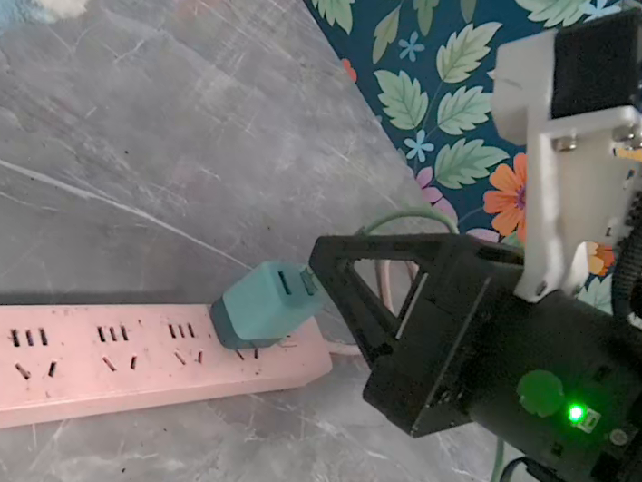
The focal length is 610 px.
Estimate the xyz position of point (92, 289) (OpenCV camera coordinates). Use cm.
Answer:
(-12.4, 2.4, 31.3)

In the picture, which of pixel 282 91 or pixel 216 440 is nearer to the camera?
pixel 216 440

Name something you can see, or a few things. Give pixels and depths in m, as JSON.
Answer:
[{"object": "pink power strip", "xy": [120, 363], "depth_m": 0.264}, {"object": "teal charger adapter", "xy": [264, 308], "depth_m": 0.303}]

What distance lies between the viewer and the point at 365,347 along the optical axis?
0.260 m

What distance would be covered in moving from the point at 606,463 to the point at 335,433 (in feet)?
0.723

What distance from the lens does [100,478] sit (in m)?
0.256

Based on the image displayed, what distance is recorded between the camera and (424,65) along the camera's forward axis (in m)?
0.773

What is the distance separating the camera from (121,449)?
273 mm

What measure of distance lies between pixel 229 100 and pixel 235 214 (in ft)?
0.406

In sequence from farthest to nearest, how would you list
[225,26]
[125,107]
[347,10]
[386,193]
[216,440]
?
[347,10], [386,193], [225,26], [125,107], [216,440]

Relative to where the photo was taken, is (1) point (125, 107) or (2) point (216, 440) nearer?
(2) point (216, 440)

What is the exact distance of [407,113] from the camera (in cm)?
78.8

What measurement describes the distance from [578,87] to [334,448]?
243 millimetres

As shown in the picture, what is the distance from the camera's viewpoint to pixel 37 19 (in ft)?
0.834

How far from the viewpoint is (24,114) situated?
0.345 meters

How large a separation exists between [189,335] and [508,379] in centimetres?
15.8

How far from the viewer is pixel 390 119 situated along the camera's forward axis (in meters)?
0.799

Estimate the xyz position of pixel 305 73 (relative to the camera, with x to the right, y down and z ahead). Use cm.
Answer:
(-2.3, -15.3, 66.1)
